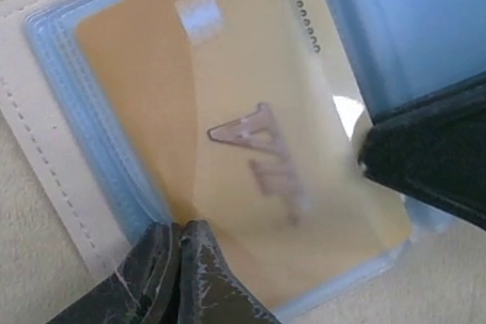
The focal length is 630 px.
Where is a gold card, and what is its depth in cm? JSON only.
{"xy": [216, 57], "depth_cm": 14.1}
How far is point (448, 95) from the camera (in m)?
0.14
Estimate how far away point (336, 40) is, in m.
0.14
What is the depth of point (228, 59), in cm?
14.1
